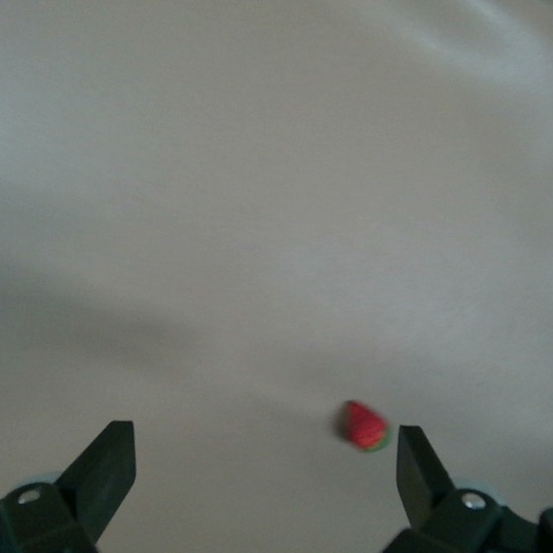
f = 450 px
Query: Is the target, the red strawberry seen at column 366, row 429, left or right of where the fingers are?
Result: right
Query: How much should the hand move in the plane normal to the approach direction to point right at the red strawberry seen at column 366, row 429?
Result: 6.3 centimeters to the right, 6.1 centimeters down
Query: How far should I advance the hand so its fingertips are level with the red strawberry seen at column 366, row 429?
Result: 16.0 centimeters
